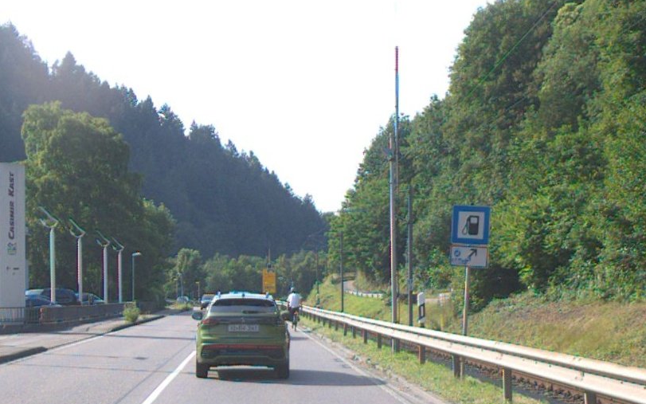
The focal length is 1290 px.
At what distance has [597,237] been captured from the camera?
2079 inches

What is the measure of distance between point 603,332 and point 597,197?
222 inches

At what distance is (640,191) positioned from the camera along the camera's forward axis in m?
42.1

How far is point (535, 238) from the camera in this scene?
5861 centimetres

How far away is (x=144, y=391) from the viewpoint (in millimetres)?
19688

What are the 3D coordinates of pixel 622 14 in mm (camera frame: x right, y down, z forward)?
(12677, -7508, 55570)

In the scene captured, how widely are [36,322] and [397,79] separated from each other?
23.6 m

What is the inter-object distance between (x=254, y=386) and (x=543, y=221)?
39.3 m

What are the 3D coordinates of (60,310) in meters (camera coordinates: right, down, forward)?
(-10.51, 4.13, 51.16)

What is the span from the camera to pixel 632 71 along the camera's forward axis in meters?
54.9

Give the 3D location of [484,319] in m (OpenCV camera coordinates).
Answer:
(7.91, 5.52, 63.01)

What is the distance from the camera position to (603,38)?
2262 inches

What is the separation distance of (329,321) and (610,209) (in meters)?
12.7

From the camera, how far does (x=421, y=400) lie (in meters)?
19.0

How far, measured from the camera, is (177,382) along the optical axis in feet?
71.5

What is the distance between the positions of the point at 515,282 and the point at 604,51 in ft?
56.5

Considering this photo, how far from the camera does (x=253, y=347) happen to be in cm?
2216

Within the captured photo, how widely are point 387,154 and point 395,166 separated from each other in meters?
0.34
